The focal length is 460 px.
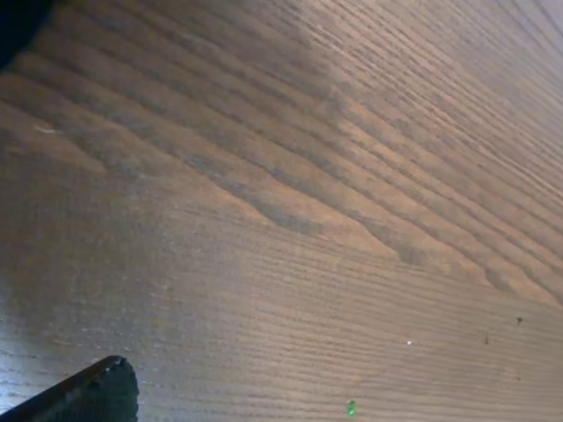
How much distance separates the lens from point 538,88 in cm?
33.0

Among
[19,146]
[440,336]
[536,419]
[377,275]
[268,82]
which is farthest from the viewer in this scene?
[536,419]

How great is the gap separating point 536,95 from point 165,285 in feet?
0.984

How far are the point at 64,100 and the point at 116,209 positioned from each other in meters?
0.046

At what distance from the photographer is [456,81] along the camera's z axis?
0.945 feet

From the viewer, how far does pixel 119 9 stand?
0.651 feet

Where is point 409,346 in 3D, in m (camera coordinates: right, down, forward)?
(0.078, 0.082, 0.268)

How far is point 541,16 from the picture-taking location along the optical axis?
332 mm

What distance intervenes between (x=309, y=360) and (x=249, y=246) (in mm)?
69

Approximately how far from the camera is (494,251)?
0.305m

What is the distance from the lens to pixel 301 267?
0.774 feet

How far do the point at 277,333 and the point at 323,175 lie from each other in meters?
0.084

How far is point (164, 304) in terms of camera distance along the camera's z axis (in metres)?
0.206

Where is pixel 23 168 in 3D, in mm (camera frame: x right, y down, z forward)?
(-94, -16, 183)

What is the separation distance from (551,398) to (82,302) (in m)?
0.343

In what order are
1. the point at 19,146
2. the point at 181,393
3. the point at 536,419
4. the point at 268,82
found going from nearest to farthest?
the point at 19,146, the point at 181,393, the point at 268,82, the point at 536,419

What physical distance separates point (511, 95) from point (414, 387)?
21.5 centimetres

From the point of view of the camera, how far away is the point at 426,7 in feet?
0.908

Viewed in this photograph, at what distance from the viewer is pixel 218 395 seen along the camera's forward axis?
21.5cm

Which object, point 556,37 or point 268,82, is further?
point 556,37

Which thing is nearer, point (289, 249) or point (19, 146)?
point (19, 146)

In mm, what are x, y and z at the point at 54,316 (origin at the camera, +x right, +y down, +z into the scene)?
(-86, 40, 187)

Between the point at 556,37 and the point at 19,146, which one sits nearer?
the point at 19,146
